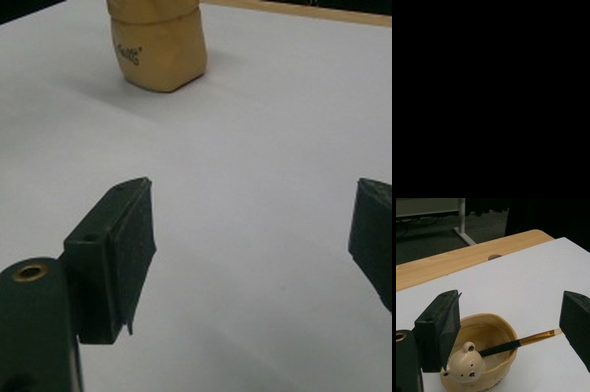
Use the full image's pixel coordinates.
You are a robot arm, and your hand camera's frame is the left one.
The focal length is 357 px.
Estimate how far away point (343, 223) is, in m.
0.18
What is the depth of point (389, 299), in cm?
8.5
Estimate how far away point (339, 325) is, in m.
0.14
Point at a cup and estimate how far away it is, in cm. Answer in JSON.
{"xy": [159, 43], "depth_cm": 27.8}
